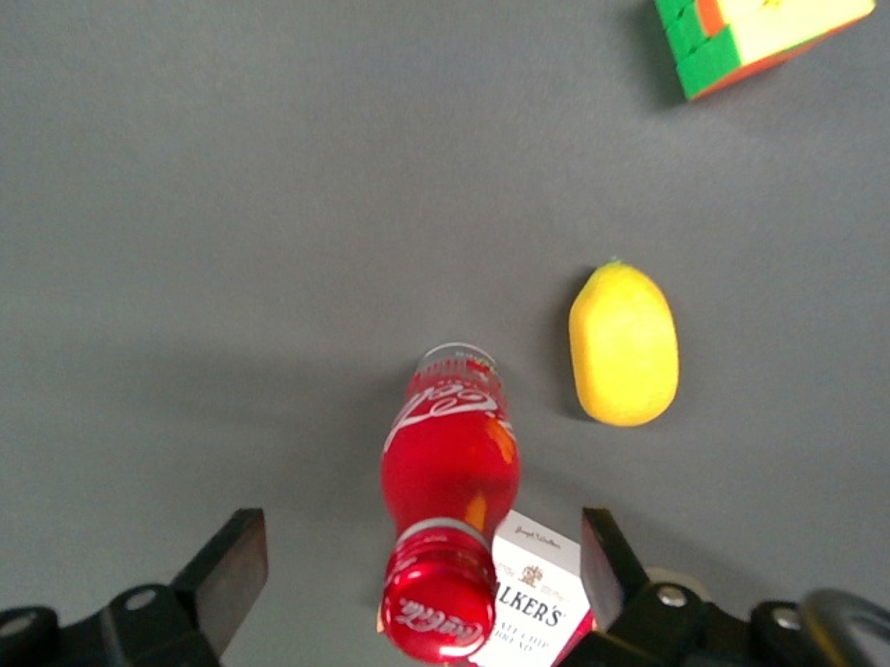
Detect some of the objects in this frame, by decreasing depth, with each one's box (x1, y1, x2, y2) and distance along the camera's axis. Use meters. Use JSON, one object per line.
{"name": "yellow lemon", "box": [569, 260, 679, 427], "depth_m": 0.259}
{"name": "rubik's cube", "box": [655, 0, 875, 99], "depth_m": 0.238}
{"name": "red coca-cola bottle", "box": [381, 343, 520, 664], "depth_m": 0.175}

